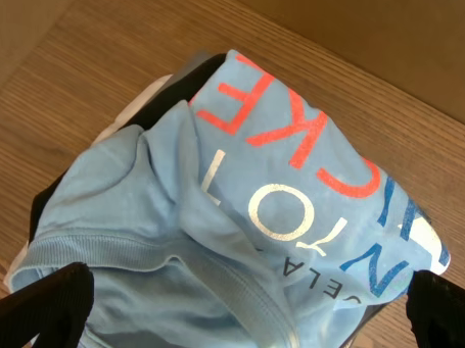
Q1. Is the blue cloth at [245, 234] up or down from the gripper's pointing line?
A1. Down.

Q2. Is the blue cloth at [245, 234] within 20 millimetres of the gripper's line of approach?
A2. No.

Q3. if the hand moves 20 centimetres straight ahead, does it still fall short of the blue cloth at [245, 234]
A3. No.

